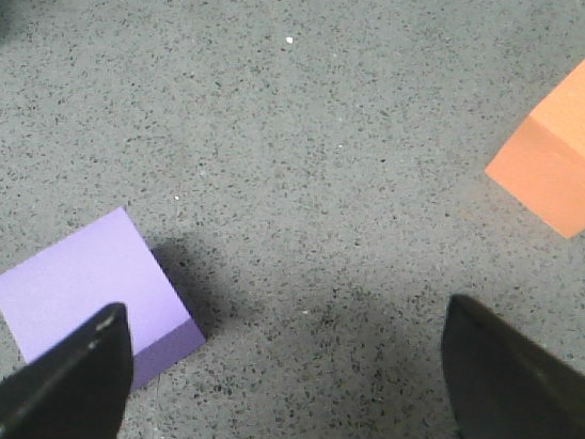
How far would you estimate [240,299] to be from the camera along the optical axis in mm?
280

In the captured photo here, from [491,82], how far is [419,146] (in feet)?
0.231

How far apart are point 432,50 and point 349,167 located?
105mm

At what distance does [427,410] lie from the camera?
0.265 meters

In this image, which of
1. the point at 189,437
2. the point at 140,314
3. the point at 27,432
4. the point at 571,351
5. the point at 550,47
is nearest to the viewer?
the point at 27,432

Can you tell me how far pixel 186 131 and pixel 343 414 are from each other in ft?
0.590

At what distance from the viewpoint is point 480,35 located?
0.352 meters

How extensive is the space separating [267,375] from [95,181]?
0.476 feet

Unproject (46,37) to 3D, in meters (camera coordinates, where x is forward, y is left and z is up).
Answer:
(0.334, 0.158, 0.117)

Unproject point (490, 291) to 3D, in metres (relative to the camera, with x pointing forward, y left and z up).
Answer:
(0.288, -0.107, -0.038)

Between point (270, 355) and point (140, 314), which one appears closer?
point (140, 314)

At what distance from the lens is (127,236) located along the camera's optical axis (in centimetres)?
22.6

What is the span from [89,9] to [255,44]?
11.4 cm

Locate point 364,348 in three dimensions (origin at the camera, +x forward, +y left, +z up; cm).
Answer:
(27.4, -3.7, -6.6)

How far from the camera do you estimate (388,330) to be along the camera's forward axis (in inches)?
10.95

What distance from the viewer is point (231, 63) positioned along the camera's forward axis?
1.096 ft

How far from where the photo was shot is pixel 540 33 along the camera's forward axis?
0.355m

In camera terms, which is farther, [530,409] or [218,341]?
[218,341]

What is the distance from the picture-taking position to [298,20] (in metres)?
0.349

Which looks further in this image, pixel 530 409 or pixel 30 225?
pixel 30 225

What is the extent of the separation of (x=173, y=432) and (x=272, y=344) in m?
0.062

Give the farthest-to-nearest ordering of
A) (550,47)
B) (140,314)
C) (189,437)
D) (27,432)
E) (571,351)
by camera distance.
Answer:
(550,47) → (571,351) → (189,437) → (140,314) → (27,432)

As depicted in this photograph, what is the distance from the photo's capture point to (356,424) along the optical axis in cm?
26.1
